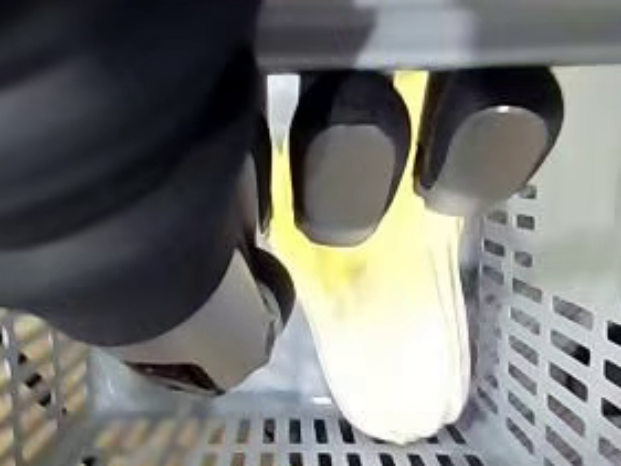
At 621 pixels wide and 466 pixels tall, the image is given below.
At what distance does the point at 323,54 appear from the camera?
6.4cm

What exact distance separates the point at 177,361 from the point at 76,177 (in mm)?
43

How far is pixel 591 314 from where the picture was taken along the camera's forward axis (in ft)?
0.814

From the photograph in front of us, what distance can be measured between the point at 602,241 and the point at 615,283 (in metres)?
0.017

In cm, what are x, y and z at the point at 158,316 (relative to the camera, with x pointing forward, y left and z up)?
(7.3, 1.7, -0.9)

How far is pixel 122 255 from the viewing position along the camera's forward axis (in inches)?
2.39

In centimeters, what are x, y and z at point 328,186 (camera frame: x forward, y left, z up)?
(9.8, -0.2, 0.7)

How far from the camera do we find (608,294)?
0.236m

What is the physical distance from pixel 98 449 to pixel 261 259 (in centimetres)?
23.5

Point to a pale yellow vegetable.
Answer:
(392,334)

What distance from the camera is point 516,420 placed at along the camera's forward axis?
30.4cm

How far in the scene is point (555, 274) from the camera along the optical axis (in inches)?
10.68

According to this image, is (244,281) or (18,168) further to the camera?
(244,281)

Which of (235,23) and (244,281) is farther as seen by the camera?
(244,281)

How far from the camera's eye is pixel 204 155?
60 mm

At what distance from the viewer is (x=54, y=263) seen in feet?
0.197
